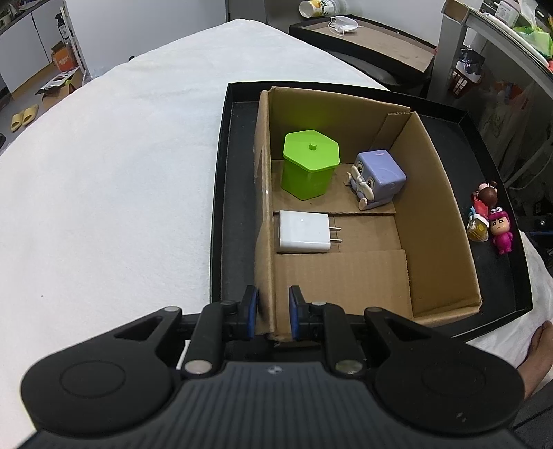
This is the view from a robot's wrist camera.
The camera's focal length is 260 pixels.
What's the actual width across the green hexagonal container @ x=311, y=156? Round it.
Approximately 5cm.

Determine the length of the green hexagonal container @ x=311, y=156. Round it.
Approximately 7cm.

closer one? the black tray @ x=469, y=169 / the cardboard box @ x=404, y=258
The cardboard box.

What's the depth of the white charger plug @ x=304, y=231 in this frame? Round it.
Approximately 23cm.

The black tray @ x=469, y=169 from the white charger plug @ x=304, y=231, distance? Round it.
Approximately 33cm.

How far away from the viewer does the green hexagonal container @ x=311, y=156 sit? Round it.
Approximately 23cm.

